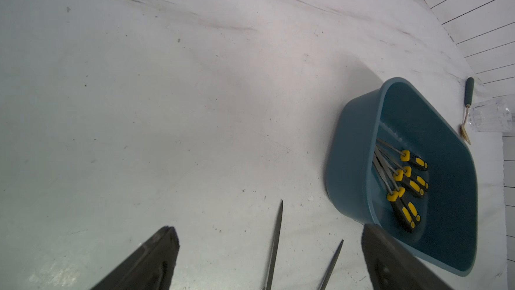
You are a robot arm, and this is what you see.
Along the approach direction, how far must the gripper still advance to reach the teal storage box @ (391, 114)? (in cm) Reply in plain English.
To be level with the teal storage box @ (391, 114), the gripper must still advance 19.0 centimetres.

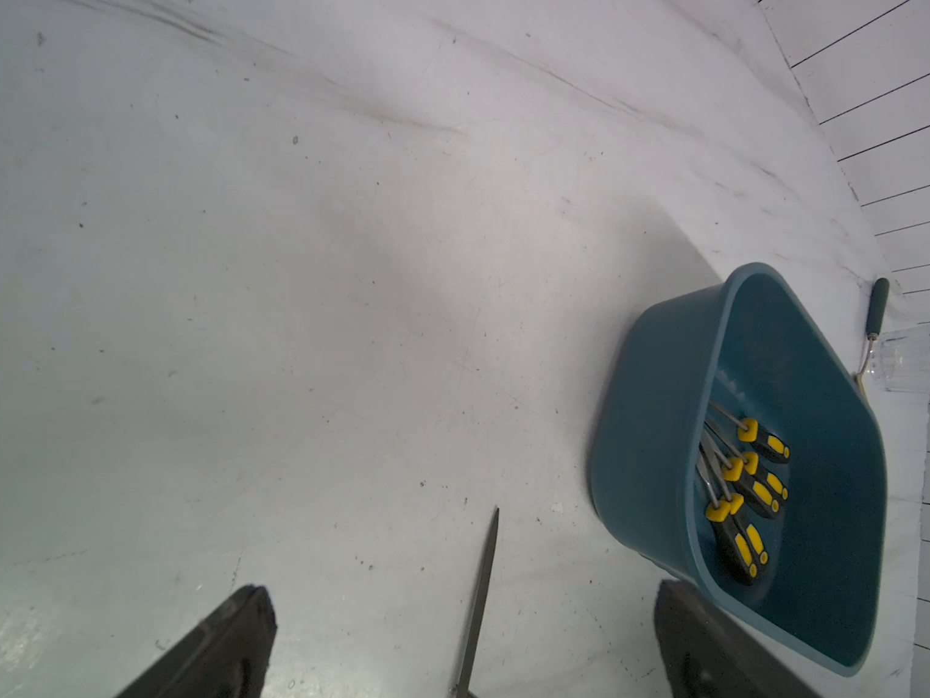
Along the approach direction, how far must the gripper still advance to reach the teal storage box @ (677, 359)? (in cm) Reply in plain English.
To be level with the teal storage box @ (677, 359), the gripper must still advance 12.4 centimetres.

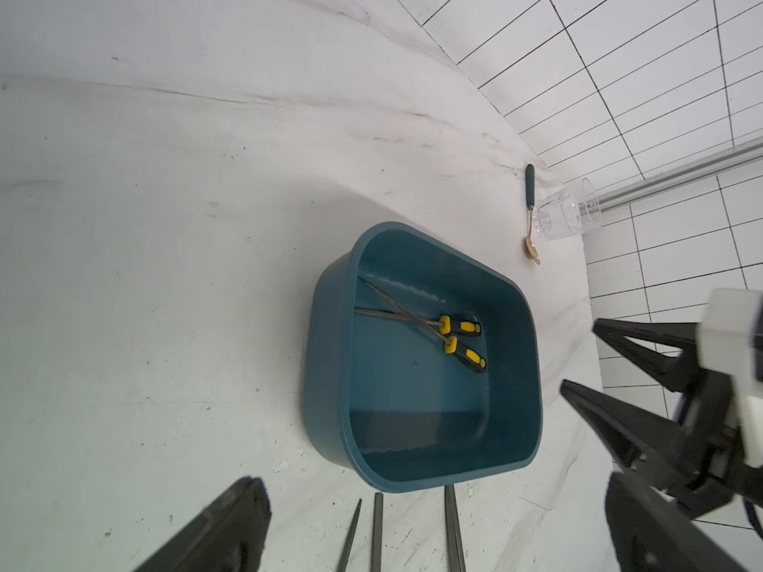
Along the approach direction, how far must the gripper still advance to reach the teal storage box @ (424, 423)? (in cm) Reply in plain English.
To be level with the teal storage box @ (424, 423), the gripper must still advance 18.2 centimetres.

